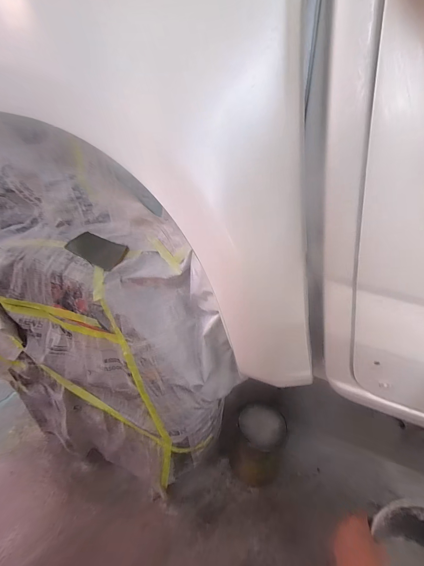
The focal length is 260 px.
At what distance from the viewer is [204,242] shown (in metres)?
0.384

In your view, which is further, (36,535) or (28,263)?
(36,535)

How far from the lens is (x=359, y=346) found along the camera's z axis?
0.424 m

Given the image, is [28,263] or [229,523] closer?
[28,263]

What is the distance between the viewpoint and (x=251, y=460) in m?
0.761

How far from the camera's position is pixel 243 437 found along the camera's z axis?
0.772 metres

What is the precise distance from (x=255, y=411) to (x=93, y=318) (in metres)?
0.601

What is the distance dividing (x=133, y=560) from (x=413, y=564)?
681mm

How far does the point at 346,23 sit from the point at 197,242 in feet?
0.950

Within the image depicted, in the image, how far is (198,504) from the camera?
30.92 inches

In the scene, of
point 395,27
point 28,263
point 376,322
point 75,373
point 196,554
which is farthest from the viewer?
point 196,554

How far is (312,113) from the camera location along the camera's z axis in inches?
14.60

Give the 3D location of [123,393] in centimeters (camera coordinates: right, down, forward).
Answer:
(-21.4, 26.7, 62.0)

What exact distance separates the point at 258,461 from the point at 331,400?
40.8 cm

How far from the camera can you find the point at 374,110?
0.285 meters

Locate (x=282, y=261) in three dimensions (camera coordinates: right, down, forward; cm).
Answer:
(11.1, -3.3, 40.3)

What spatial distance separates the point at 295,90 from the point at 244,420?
2.685 feet

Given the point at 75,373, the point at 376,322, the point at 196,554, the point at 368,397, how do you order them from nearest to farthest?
the point at 376,322 → the point at 368,397 → the point at 75,373 → the point at 196,554

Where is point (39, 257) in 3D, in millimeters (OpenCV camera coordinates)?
(-370, -55, 547)

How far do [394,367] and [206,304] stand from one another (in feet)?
1.087

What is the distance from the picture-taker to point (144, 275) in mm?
529

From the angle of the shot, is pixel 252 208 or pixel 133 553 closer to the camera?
pixel 252 208

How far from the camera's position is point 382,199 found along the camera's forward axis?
12.82 inches
